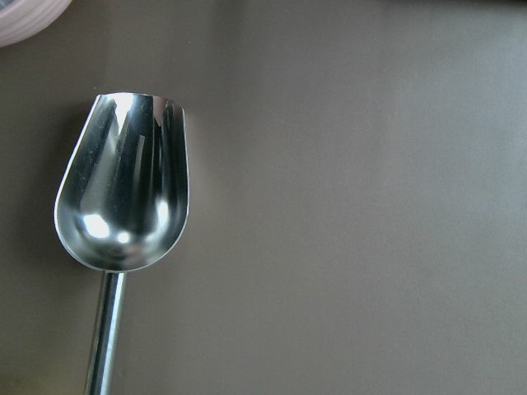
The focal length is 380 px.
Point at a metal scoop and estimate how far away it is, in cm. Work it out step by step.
Pixel: (121, 203)
Opposite edges: (54, 220), (159, 259)
Span in the image = √((159 − 54)² + (259 − 220)²) = 112 px
Actual span ≈ 8.1 cm
Depth = focal length × actual span ÷ span in the image = 380 × 8.1 ÷ 112 = 27.5 cm
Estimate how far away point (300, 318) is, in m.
0.34
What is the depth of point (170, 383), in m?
0.33
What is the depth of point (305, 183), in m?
0.34
